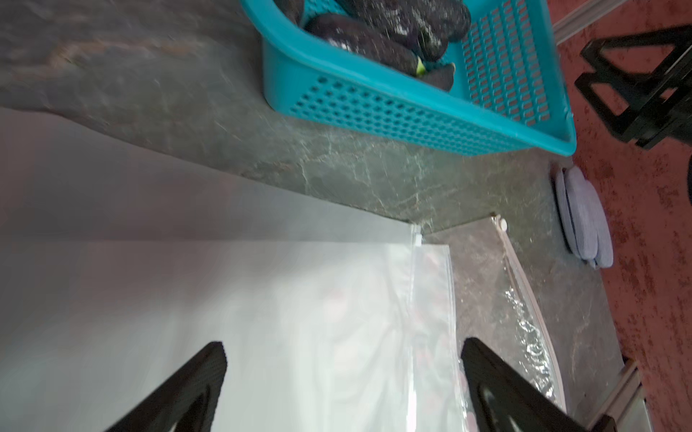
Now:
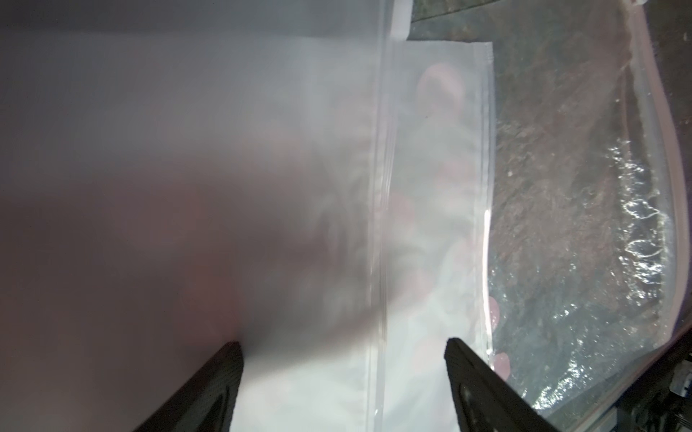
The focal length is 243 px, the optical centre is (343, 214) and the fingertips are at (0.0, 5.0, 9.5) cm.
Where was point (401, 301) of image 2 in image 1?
[418, 365]
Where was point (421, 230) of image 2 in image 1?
[426, 325]
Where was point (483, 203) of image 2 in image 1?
[452, 315]
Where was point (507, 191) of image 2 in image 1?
[461, 309]
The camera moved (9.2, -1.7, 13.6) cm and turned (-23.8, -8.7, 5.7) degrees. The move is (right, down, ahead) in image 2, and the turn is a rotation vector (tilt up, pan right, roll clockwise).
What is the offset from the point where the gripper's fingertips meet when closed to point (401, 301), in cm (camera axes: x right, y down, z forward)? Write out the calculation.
Match in image 1: (418, 365)
Lens distortion: small, but non-square pixels can throw off triangulation
Depth ≈ 12.2 cm
Right of the camera ≈ 2.9 cm
Down from the camera ≈ 4.1 cm
Offset = (right, down, depth) - fingertips = (2.9, 4.1, 12.2) - (0.0, 5.0, 9.5) = (2.9, -0.9, 2.7) cm
Between the fingers? no
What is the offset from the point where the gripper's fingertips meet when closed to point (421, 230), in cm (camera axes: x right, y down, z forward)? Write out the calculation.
Match in image 1: (426, 325)
Lens distortion: small
Without the rotation = (426, 325) rotated by (23.8, 8.7, -5.7) degrees = (466, 210)
Parallax in x = 466 - 421 = 45 px
Pixels from centre = 466 - 343 = 123 px
Depth = (focal length * move right - pixels from centre * move ahead) / parallax = (243 * 9.2 - 123 * 13.6) / 45 = (2235.6 - 1672.8) / 45 = 562.8 / 45 = 12.5 cm
Right of the camera = (x - centre x) * depth / focal length = (421 - 343) * 12.5 / 243 = 4.0 cm
Down from the camera = (y - centre y) * depth / focal length = (230 - 214) * 12.5 / 243 = 0.8 cm
Offset = (right, down, depth) - fingertips = (4.0, 0.8, 12.5) - (0.0, 5.0, 9.5) = (4.0, -4.2, 3.0) cm
Between the fingers? no
